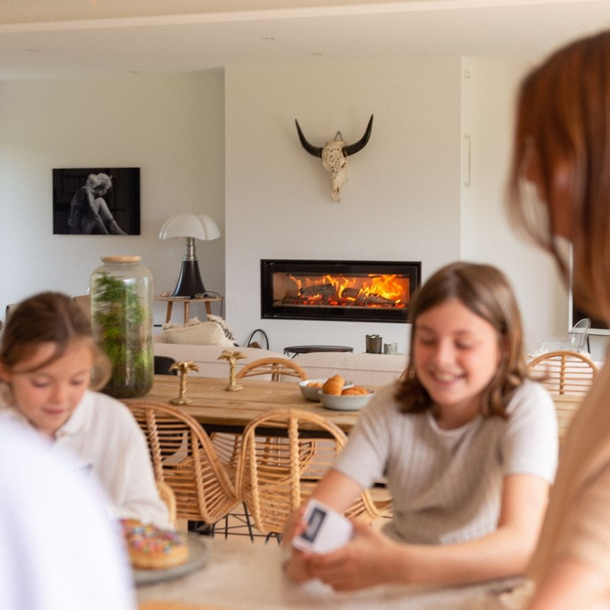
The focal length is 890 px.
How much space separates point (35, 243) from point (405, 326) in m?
3.91

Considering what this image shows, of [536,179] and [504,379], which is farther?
[504,379]

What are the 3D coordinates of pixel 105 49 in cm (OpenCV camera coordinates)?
(-156, -200, 700)

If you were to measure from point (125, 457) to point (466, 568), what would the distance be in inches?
26.7

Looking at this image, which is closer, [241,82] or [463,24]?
[463,24]

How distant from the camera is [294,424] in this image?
2553 millimetres

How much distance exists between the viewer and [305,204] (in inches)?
297

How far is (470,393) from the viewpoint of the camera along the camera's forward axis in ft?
5.02

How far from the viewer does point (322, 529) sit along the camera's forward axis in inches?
51.9

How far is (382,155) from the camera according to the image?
7340 mm

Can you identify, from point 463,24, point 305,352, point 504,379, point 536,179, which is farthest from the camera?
point 305,352

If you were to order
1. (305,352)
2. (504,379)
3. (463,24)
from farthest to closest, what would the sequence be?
(305,352) → (463,24) → (504,379)

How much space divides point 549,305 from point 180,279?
10.5ft

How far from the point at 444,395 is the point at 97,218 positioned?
24.6ft

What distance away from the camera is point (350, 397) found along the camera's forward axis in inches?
114

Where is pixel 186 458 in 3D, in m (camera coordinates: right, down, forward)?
(-0.43, 0.56, 3.24)

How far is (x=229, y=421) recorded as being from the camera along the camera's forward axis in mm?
2787

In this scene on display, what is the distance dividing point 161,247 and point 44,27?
2.61m

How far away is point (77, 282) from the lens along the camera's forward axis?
8844 mm

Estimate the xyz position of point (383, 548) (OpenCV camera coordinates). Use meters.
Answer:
(0.11, 0.35, 1.27)

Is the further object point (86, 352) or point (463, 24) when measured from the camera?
point (463, 24)

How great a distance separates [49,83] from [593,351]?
18.7ft

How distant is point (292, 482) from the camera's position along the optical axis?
269 centimetres
